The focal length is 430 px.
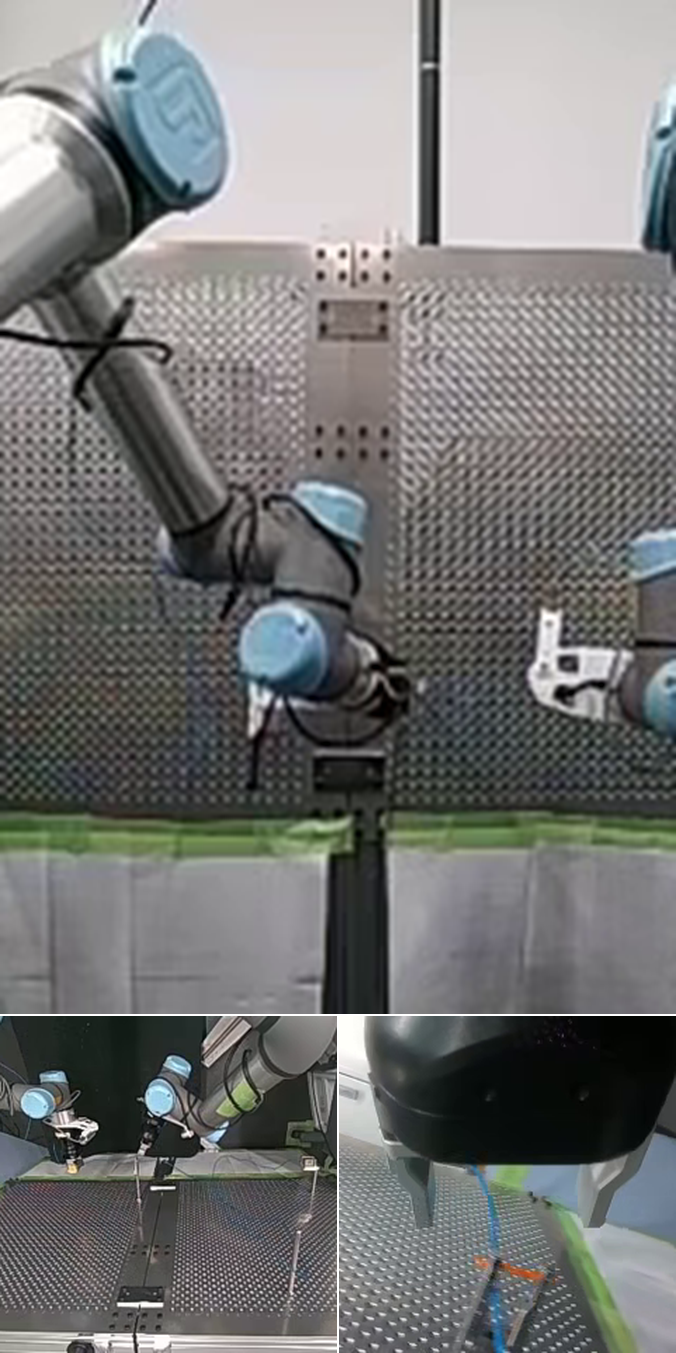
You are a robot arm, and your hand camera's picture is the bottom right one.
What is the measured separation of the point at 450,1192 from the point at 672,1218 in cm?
58.3

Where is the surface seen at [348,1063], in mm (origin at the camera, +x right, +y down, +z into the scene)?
(-454, -346, 1200)

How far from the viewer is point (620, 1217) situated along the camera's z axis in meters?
0.976

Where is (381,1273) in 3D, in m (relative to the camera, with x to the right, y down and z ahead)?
(-0.130, 0.093, 0.433)

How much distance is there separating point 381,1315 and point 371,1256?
0.307 feet

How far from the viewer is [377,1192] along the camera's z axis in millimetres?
615

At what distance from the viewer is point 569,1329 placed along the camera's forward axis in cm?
46.8

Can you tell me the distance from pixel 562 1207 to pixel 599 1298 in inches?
12.68

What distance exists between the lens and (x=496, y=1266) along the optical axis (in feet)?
0.636

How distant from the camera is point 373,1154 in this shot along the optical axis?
755 mm

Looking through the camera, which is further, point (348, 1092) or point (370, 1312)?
point (348, 1092)

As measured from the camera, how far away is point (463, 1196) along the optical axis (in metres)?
0.724

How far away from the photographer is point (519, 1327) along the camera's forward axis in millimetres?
207

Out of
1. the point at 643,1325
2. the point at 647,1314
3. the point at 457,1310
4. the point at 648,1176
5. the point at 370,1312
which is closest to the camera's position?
the point at 370,1312

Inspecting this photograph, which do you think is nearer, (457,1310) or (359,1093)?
(457,1310)

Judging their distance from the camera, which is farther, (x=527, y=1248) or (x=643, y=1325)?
(x=527, y=1248)

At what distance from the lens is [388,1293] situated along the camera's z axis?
1.340ft

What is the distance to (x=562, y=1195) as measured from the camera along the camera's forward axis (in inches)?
39.85

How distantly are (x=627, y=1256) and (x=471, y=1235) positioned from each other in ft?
1.014

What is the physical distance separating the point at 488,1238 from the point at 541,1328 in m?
0.184

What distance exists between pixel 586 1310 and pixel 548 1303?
0.167 ft

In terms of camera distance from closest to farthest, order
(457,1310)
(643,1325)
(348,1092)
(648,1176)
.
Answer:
(457,1310), (643,1325), (648,1176), (348,1092)

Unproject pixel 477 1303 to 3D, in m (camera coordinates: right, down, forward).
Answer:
(-0.014, 0.056, 0.198)
